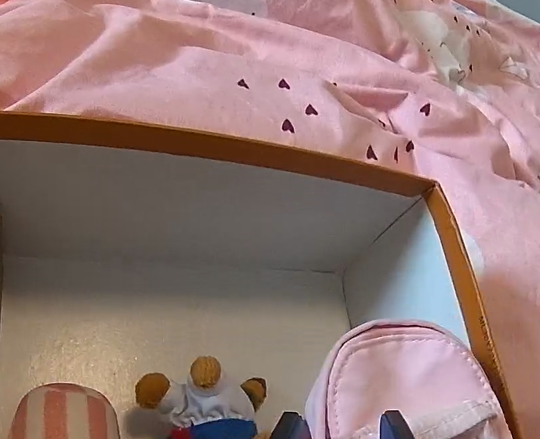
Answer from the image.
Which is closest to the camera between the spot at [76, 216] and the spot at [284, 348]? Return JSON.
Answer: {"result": "spot at [76, 216]"}
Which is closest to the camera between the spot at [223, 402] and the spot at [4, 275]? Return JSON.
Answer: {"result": "spot at [223, 402]"}
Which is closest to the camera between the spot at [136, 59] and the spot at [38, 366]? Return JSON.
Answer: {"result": "spot at [38, 366]"}
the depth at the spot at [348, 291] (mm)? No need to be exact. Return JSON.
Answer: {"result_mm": 339}
